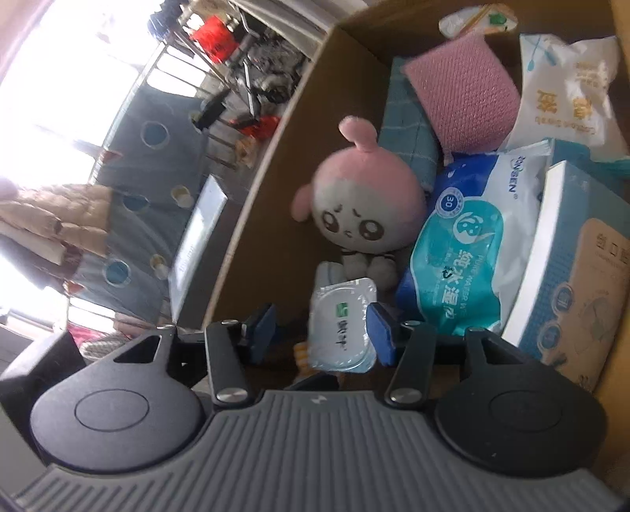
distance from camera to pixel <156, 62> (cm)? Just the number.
186.1
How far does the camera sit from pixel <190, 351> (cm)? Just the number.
8.3
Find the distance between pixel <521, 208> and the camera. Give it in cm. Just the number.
13.2
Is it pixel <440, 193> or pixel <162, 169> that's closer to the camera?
pixel <440, 193>
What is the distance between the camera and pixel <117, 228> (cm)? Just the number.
189.1
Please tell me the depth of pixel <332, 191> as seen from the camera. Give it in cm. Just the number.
21.1
